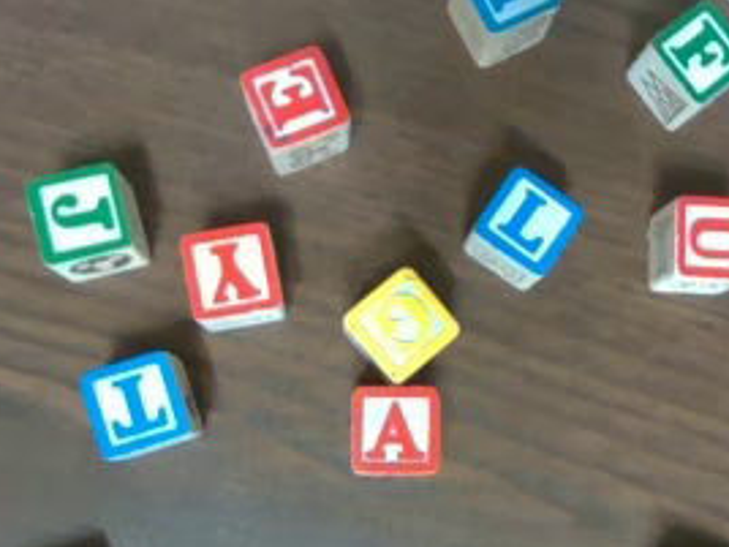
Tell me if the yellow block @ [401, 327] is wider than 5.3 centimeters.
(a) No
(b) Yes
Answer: a
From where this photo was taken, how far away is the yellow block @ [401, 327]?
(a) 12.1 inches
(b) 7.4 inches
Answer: a
